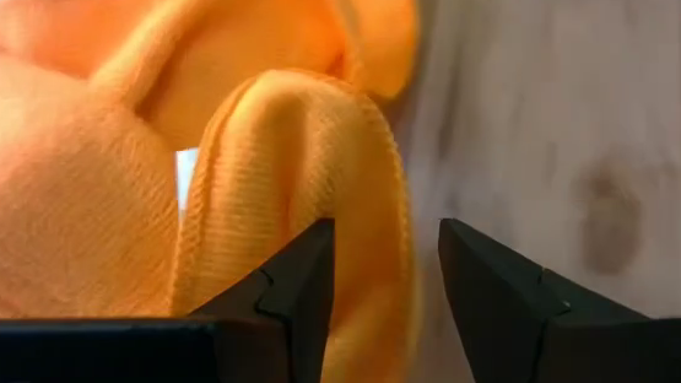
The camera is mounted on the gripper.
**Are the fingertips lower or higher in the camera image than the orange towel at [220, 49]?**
lower

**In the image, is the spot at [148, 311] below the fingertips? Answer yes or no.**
yes

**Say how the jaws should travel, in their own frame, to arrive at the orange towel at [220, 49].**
left: 5.9 centimeters, up: 4.7 centimeters, forward: 5.0 centimeters

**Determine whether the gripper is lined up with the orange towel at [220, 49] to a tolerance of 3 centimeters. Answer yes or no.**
no

